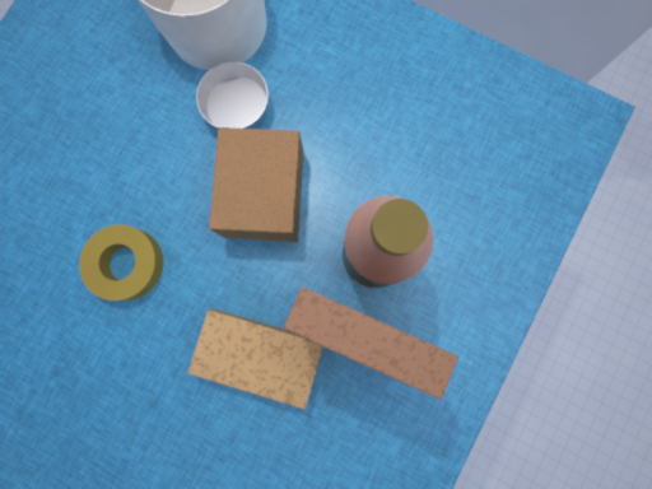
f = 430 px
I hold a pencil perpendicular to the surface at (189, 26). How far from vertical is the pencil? Approximately 89°
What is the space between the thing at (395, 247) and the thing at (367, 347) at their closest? Approximately 0.02 m
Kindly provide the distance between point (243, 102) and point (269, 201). Approximately 0.12 m
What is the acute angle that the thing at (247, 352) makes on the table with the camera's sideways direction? Approximately 16°
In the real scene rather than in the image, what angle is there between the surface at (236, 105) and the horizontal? Approximately 0°
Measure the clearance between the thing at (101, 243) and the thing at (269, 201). Approximately 0.06 m
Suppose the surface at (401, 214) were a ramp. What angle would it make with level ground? Approximately 0°
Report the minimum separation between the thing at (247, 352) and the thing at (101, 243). Approximately 0.06 m
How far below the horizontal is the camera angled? Approximately 82°
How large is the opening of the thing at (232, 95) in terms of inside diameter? Approximately 0.06 m
